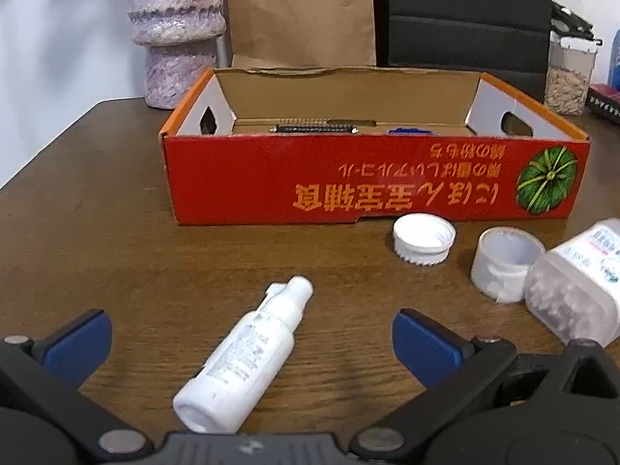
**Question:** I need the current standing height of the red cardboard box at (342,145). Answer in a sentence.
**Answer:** The red cardboard box at (342,145) stands 6.9 cm high.

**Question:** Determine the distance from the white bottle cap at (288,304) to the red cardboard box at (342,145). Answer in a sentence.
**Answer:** Taking depth into account, the white bottle cap at (288,304) and the red cardboard box at (342,145) are 11.7 cm apart.

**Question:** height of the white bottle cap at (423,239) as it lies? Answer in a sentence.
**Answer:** The white bottle cap at (423,239) rises 1.7 cm from the tabletop.

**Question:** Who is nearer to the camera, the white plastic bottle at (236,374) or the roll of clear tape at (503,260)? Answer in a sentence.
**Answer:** When the white plastic bottle at (236,374) and the roll of clear tape at (503,260) are compared by distance to the camera, the closer is the white plastic bottle.

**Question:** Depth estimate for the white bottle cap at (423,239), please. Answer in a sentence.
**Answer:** The range from the camera to the white bottle cap at (423,239) is 26.3 cm.

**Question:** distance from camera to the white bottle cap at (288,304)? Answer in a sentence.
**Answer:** The scene depth at the white bottle cap at (288,304) is 21.2 cm.

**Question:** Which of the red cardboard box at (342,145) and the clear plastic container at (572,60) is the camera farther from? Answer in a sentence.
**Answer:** Between the clear plastic container at (572,60) and the red cardboard box at (342,145), the one that lies farther from the camera is the clear plastic container.

